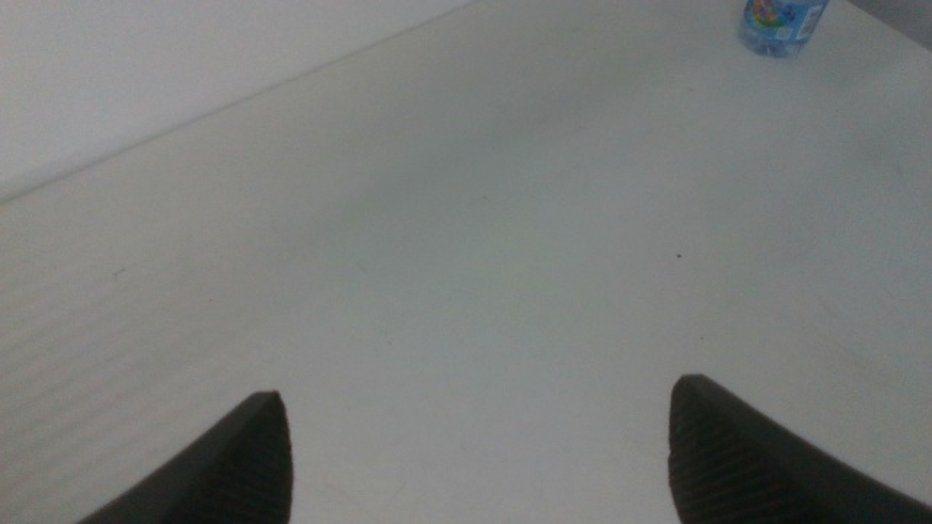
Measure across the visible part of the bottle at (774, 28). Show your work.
Actual size ≈ 6.5 cm
Edge pixels: (740, 28), (814, 28)
Size in pixels = 814 − 740 = 74 px
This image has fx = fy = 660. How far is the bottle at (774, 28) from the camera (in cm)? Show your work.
Distance from the camera = focal length × actual size / size in pixels = 660 × 6.5 / 74 = 58.0 cm
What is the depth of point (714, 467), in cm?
10.1
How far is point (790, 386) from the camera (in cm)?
43.4
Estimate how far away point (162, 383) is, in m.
0.443
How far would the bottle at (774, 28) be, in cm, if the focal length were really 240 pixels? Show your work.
Distance from the camera = focal length × actual size / size in pixels = 240 × 6.5 / 74 = 21.1 cm
